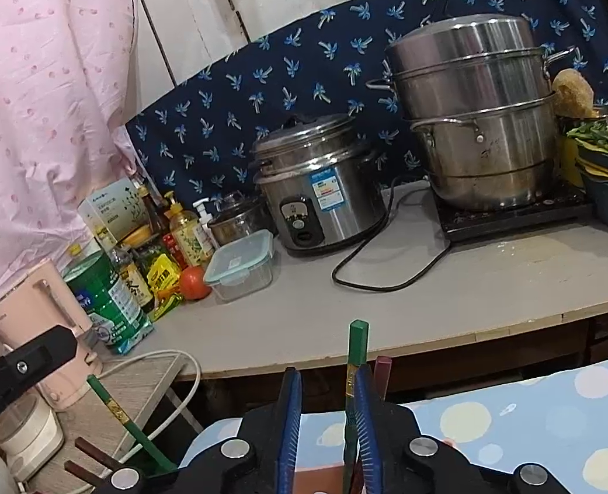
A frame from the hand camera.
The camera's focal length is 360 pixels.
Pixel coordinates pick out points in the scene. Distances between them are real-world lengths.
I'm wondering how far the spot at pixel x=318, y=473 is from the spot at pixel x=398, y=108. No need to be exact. 0.86 meters
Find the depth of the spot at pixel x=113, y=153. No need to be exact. 0.99 meters
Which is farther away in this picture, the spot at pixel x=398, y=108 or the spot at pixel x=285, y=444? The spot at pixel x=398, y=108
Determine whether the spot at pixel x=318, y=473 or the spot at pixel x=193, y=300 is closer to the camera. The spot at pixel x=318, y=473
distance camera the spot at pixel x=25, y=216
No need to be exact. 0.68 meters
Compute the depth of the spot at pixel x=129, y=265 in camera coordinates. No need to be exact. 0.83 meters
